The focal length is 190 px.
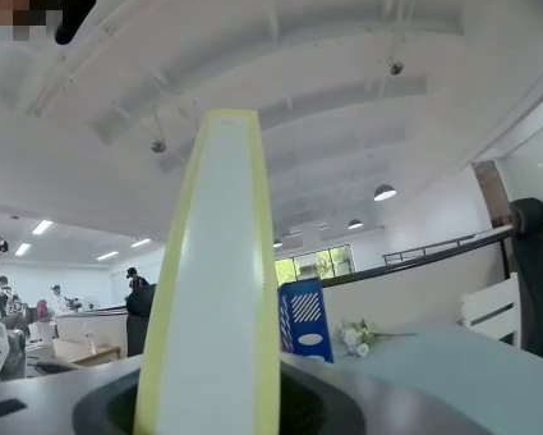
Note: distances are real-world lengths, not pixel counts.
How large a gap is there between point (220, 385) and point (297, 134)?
4.14 metres

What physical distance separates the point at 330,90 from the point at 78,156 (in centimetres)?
392.5

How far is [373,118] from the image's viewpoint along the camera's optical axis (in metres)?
3.60

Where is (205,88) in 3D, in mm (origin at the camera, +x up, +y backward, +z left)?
(1840, -2440, 824)

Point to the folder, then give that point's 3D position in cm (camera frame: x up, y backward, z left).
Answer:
[208, 305], at (-3.1, -6.0, 2.1)

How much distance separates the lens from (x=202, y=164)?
106mm

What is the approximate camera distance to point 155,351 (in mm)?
46

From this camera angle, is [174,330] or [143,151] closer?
[174,330]

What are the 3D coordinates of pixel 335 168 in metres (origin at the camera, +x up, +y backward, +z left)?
(1.196, -4.791, -1.548)

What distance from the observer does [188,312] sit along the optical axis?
0.06 m

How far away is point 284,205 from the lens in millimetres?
5907

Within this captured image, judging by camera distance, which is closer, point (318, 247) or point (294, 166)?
point (294, 166)

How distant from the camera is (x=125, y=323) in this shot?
882 millimetres

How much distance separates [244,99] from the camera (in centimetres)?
288.1

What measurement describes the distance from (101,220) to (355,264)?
20.864ft

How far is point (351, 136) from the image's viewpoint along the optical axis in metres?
3.98

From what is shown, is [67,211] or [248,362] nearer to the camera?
[248,362]

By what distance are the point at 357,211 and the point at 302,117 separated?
148.83 inches
